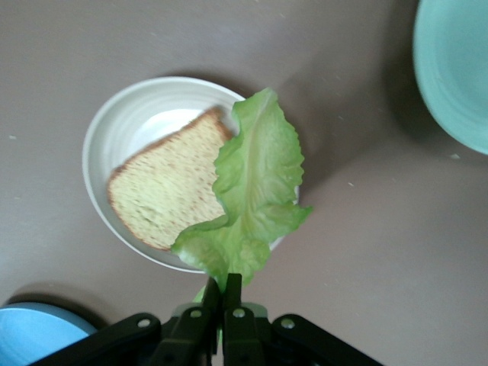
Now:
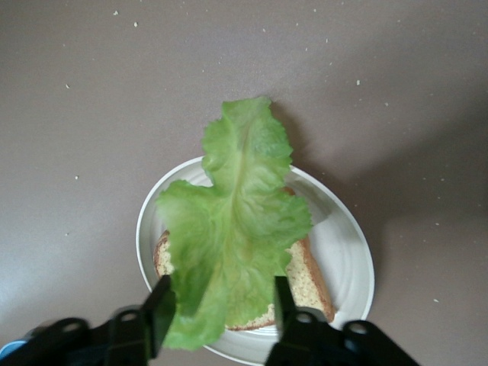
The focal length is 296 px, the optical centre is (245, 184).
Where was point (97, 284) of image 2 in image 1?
[60, 240]
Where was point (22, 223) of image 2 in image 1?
out of view
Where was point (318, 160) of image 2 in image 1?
[235, 78]
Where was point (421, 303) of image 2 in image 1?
[339, 188]
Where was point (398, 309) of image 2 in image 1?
[323, 198]
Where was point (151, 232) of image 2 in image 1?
[99, 173]
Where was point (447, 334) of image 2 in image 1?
[363, 209]
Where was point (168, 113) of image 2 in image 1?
[90, 54]
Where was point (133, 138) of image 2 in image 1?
[62, 86]
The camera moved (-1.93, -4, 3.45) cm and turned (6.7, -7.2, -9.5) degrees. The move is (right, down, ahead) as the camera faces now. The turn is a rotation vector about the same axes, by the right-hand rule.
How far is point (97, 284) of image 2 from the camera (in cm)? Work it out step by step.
In image 1: (60, 240)
Lens distortion: small
With the camera's turn undone = (60, 240) rotated by (-6.7, 7.2, 9.5) degrees = (96, 244)
Parallax in y = 244 - 284 = -40 px
Pixels from centre = 244 - 184 = 60 px
Depth = (focal length · move down - pixels from centre · move ahead) / parallax = (296 · (-4) - 60 · 3.45) / (-40) = (-1184 - 207) / (-40) = -1391 / (-40) = 34.8 cm
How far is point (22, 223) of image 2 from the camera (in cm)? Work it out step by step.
In image 1: out of view, so can't triangulate
Estimated depth ≈ 34.9 cm
